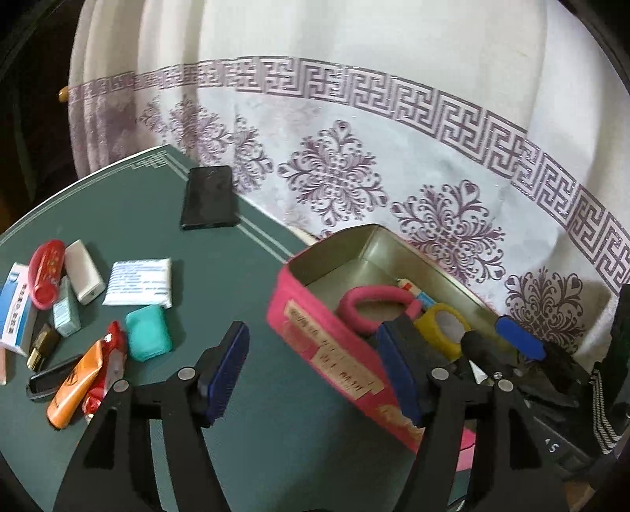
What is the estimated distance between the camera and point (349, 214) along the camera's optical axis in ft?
1.043

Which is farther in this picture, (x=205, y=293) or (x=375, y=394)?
(x=205, y=293)

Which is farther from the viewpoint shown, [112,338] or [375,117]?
[375,117]

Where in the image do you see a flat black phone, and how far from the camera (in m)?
(211, 197), 0.325 m

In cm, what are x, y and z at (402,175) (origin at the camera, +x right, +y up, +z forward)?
(9.7, 9.3, 23.2)

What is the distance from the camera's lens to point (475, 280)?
0.241 m

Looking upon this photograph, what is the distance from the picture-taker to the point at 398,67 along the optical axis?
0.169m

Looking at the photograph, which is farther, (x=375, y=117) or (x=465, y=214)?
(x=375, y=117)

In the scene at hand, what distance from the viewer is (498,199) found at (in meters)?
0.165

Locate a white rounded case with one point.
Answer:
(84, 271)

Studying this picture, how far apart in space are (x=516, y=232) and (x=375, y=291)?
0.557ft

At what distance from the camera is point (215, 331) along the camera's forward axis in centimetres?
20.3

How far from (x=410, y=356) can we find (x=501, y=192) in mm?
181

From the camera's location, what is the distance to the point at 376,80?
0.190m

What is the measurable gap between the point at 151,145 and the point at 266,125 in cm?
55.1

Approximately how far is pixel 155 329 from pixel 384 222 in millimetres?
276

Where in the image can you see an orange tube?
[75,386]

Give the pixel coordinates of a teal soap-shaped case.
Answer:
[149, 333]

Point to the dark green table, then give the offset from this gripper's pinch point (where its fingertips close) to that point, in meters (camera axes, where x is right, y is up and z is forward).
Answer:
(256, 433), offset (-0.042, -0.096, 0.017)

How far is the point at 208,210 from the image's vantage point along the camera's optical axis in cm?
30.6

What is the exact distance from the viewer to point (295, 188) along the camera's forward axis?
305mm

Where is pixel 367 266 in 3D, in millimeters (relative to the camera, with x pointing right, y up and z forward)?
(73, -5, 311)

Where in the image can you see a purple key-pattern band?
[373, 90]
